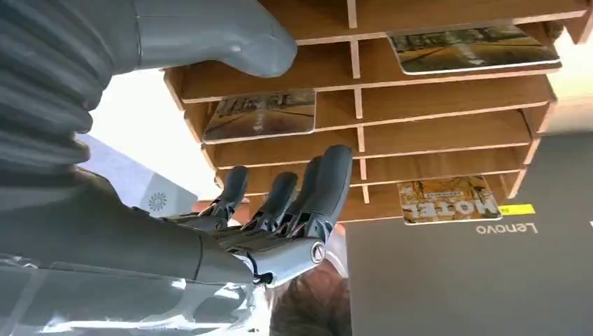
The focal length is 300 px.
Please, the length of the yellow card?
0.054 m
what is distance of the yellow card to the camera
0.187 m
